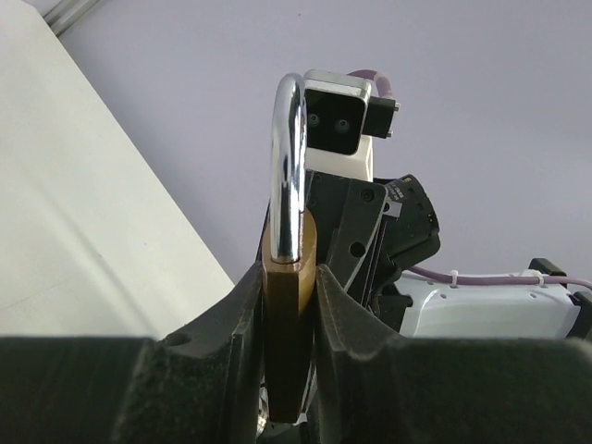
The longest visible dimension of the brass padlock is 10.6 centimetres.
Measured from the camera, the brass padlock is 9.8 centimetres away.
